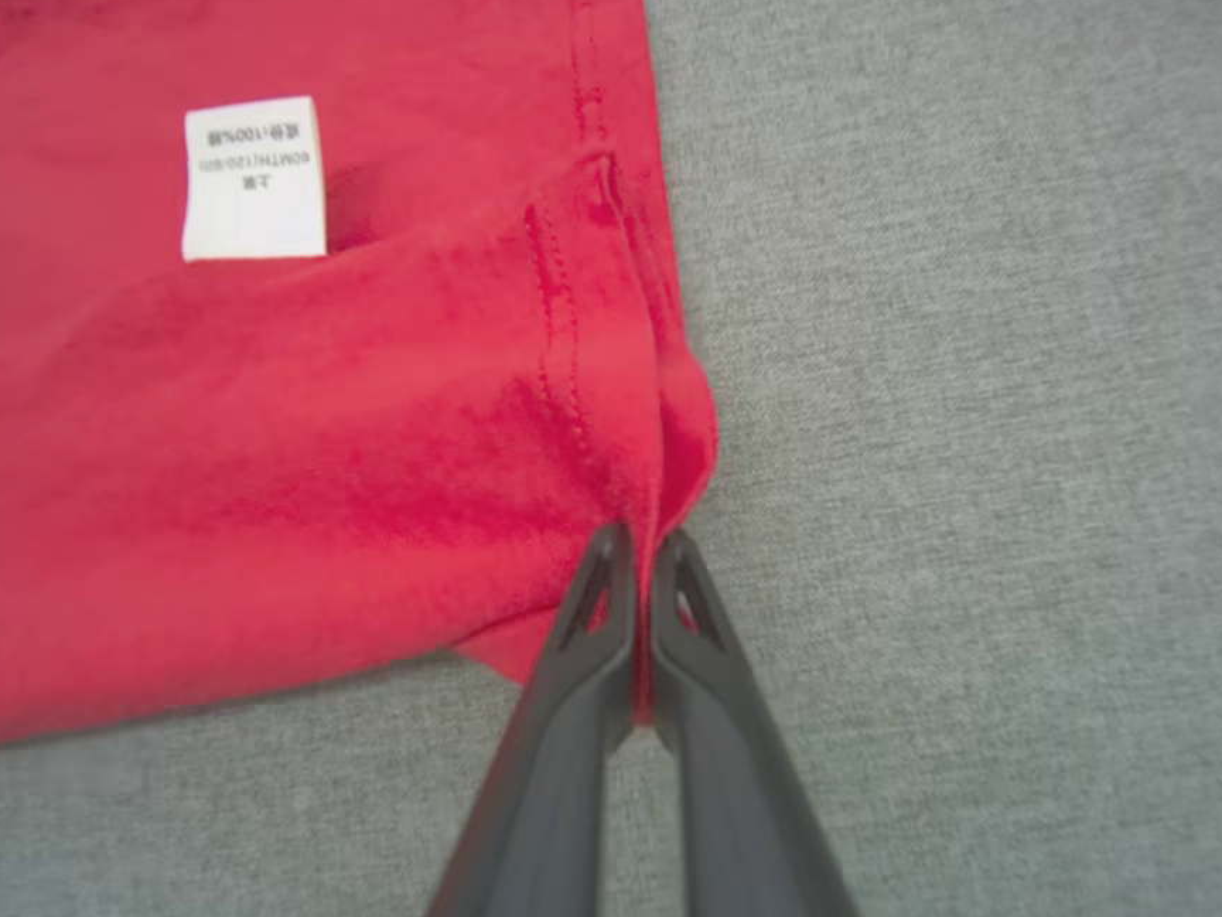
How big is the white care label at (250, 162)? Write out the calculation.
Actual size ≈ 2.9 cm
Endpoints: (248, 104), (254, 258)
Size in the image = √((254 − 248)² + (258 − 104)²) = 154 px
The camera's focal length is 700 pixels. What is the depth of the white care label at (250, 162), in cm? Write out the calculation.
Distance from the camera = focal length × actual size ÷ size in the image = 700 × 2.9 ÷ 154 = 13.2 cm
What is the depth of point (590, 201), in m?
0.134
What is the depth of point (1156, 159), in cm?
13.3
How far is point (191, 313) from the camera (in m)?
0.143
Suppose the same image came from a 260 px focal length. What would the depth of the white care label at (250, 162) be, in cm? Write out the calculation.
Distance from the camera = focal length × actual size ÷ size in the image = 260 × 2.9 ÷ 154 = 4.9 cm
